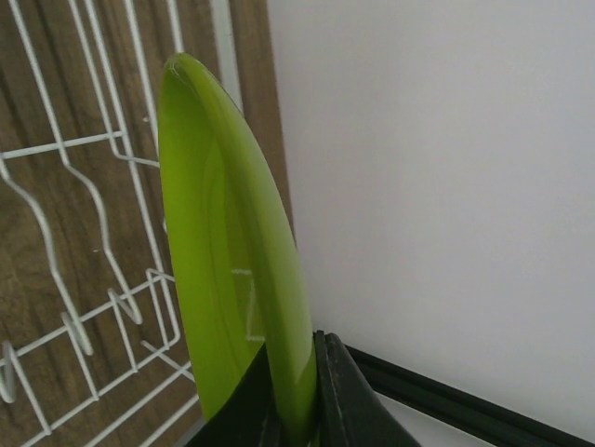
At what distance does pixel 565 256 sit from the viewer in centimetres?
30.1

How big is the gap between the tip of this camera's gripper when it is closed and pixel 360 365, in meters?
0.414

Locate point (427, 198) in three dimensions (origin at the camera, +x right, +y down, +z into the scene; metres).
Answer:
(0.128, -0.024, 0.353)

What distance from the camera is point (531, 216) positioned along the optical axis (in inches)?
11.99

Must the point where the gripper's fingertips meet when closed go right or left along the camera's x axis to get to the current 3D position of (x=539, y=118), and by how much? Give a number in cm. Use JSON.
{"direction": "right", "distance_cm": 18.5}

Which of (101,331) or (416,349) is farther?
(416,349)

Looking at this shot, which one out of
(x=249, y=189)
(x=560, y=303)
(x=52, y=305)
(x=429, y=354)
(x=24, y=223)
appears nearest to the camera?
(x=249, y=189)

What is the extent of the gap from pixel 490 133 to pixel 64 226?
0.330 metres

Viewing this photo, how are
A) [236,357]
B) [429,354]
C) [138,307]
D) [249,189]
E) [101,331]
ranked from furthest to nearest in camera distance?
[429,354] → [138,307] → [101,331] → [236,357] → [249,189]

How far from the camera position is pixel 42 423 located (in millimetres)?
239

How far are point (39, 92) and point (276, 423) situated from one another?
9.67 inches

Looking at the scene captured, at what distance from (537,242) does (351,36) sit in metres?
0.246

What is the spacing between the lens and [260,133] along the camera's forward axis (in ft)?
1.269

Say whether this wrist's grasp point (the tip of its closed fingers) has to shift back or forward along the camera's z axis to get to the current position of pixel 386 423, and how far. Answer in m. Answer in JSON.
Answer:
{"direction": "back", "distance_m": 0.042}

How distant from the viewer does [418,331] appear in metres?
0.422

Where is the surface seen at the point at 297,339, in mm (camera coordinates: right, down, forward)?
(0, 21, 67)

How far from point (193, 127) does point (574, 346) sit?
379 mm

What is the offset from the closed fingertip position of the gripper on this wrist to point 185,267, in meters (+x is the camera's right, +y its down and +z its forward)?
(-0.052, -0.014, 0.071)

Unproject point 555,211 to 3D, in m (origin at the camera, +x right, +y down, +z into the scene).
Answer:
(0.212, -0.009, 0.293)

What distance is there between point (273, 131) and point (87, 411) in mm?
309

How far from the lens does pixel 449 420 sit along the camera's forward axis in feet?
1.316

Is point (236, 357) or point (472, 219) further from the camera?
point (472, 219)

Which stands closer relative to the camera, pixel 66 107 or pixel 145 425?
pixel 66 107

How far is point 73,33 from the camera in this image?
22.7 cm

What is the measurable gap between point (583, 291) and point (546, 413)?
150 mm

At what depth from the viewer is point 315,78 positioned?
1.211 feet

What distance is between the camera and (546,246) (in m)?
0.307
